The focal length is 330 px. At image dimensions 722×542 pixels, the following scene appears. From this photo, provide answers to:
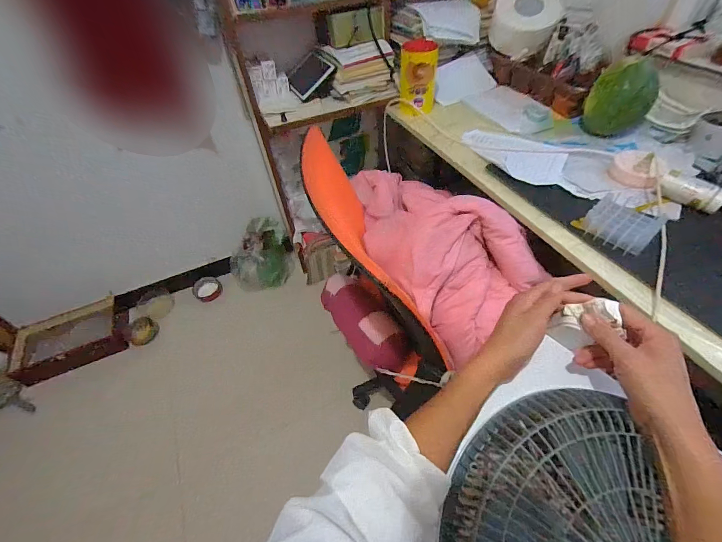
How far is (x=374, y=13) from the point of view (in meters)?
1.025

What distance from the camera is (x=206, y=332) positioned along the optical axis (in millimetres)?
1547

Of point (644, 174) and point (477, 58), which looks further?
point (477, 58)

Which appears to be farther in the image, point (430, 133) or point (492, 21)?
point (492, 21)

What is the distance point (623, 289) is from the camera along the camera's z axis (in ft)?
1.786

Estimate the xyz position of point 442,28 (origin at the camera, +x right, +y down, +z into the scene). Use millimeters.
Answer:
(259, -776, 1062)

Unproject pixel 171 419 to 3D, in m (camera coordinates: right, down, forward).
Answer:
(-0.612, 0.478, 1.071)

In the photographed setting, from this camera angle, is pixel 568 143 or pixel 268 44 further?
pixel 268 44

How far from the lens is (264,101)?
44.26 inches

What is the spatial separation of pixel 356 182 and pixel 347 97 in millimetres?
363

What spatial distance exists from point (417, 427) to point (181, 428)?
1.018 meters

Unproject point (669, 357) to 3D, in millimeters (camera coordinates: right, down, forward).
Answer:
(301, 84, 323)

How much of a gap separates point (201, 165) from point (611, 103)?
130.1 cm

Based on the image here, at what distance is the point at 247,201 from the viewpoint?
1473 mm

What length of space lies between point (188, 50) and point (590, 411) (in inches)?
55.09

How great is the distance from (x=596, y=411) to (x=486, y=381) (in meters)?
0.110

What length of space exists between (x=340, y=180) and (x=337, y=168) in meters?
0.031

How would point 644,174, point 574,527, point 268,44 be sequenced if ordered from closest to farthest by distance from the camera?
point 574,527, point 644,174, point 268,44

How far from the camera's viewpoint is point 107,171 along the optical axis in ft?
3.172

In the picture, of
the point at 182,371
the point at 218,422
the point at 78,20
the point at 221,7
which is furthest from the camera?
the point at 182,371

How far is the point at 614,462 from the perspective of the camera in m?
0.326

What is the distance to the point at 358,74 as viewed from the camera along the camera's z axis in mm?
1057

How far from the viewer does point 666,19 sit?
3.117ft
